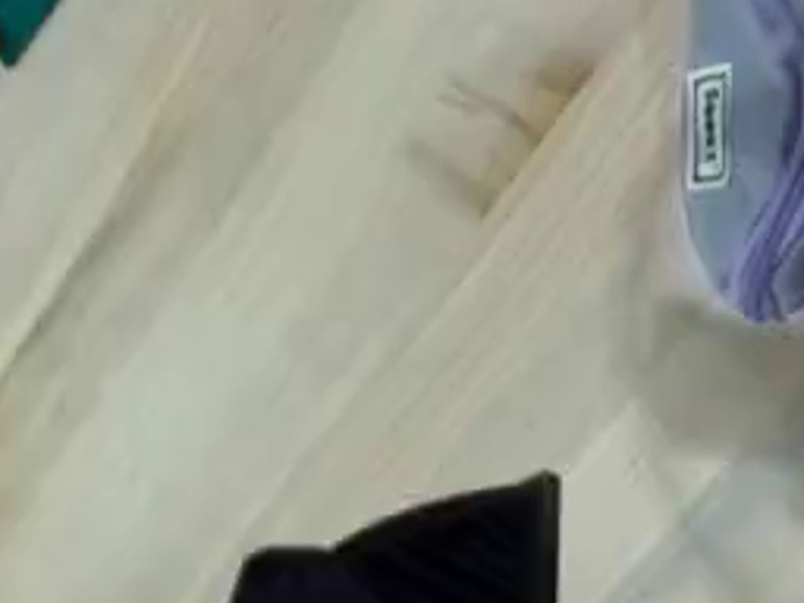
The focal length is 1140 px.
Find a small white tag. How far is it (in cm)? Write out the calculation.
Location: (711, 83)
Endpoints: (709, 67), (709, 190)
Apparent size = 190 - 67 = 123 px
Physical size ~ 4.0 cm
Distance from the camera = focal length * physical size / apparent size = 1140 * 4.0 / 123 = 37.1 cm
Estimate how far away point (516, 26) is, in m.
0.440
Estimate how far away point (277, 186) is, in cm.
47.9
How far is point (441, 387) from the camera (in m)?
0.475
